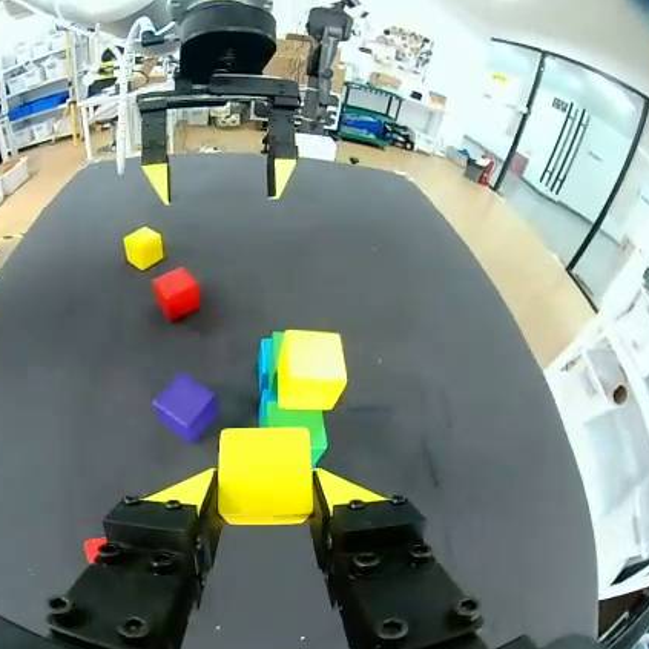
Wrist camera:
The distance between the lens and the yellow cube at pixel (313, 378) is 15.2 cm.
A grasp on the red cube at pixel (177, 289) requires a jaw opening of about 3.7 cm.
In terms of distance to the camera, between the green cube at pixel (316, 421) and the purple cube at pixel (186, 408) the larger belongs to the purple cube.
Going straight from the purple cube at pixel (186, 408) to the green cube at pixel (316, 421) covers 8.3 cm.
